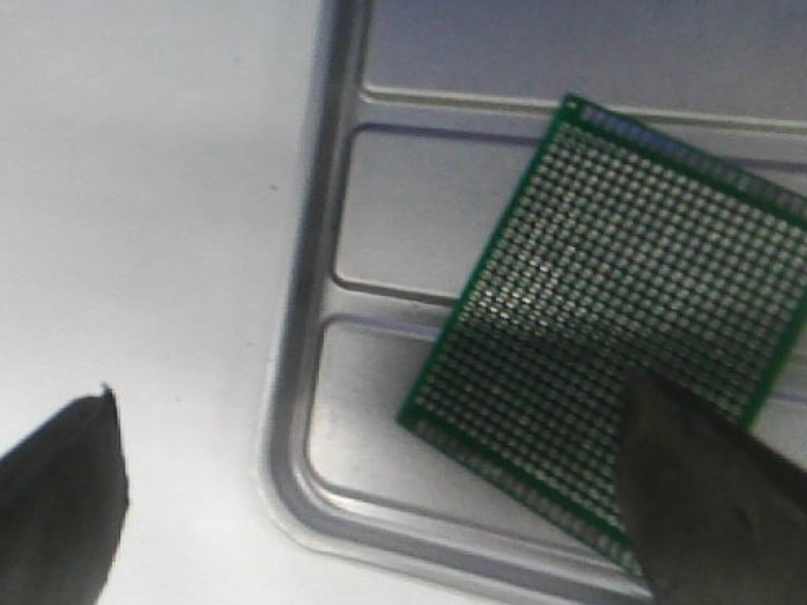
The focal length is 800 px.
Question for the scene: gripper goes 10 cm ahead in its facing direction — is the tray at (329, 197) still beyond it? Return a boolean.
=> False
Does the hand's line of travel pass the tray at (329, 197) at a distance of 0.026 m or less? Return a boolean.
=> True
